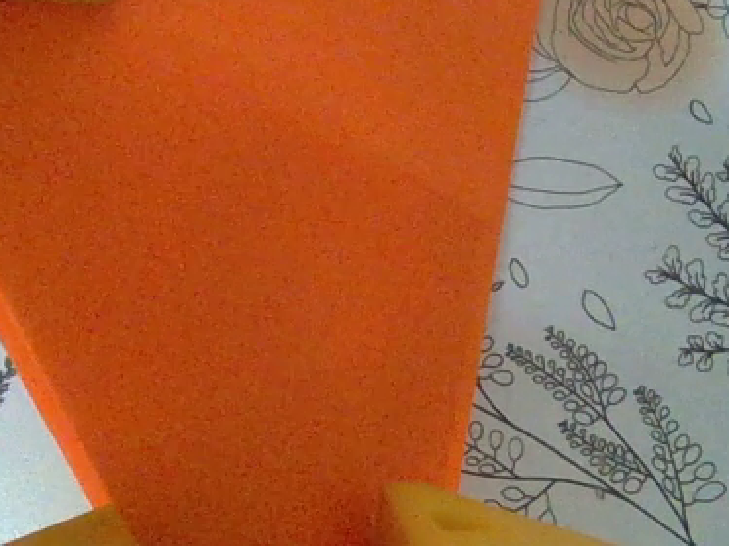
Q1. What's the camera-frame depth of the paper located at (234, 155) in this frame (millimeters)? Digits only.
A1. 89

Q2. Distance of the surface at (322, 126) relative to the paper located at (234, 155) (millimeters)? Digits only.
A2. 15

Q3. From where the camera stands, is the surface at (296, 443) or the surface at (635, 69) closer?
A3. surface at (296, 443)

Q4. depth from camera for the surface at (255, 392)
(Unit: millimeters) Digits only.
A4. 89

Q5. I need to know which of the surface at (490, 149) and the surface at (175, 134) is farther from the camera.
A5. surface at (490, 149)

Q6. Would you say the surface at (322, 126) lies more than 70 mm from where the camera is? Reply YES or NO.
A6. YES

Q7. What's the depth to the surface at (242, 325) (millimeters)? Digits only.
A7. 89

